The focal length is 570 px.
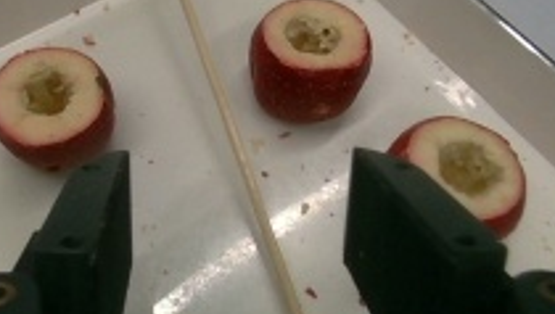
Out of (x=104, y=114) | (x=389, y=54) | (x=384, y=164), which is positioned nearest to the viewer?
(x=384, y=164)

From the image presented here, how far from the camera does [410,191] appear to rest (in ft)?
0.259

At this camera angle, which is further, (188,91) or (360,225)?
(188,91)

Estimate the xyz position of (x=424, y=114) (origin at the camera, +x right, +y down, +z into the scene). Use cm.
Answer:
(3.8, -1.1, 15.9)

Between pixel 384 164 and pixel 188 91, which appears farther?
pixel 188 91

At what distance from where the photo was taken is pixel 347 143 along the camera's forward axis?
15.1 centimetres

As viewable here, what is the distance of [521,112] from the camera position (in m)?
0.159

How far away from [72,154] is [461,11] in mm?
108

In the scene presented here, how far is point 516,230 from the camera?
0.483ft

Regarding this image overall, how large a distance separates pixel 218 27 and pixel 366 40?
44mm

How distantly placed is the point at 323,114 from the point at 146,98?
4.6cm

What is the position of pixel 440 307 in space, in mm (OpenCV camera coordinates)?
(18, 17, 68)

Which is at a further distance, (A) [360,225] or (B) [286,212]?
(B) [286,212]

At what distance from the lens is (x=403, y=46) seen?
0.170 meters

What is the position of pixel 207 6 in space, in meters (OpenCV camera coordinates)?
(-0.021, -0.044, 0.166)

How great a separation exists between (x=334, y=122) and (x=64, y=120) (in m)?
0.069

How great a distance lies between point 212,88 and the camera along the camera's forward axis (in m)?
0.151

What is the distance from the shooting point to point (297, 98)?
138 millimetres

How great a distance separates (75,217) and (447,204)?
47 millimetres

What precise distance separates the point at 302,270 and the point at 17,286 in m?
0.084

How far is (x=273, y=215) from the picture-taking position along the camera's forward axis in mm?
138

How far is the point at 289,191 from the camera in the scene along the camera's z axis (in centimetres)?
14.2

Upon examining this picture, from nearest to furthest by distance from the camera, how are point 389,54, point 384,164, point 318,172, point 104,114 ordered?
point 384,164, point 104,114, point 318,172, point 389,54
